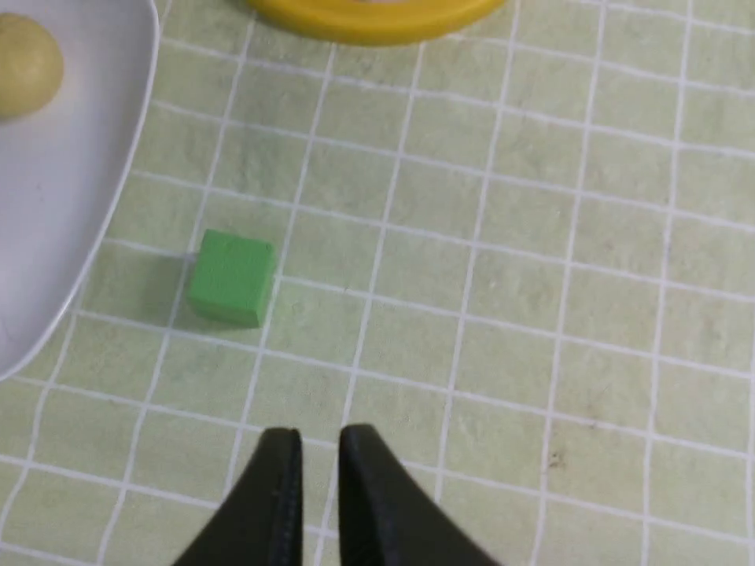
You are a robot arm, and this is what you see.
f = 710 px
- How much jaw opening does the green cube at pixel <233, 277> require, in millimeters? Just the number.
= 39
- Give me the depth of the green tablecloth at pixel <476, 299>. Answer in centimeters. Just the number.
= 36.2
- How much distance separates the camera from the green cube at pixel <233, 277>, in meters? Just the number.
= 0.330
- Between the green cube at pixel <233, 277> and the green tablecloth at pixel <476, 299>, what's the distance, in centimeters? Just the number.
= 12.6
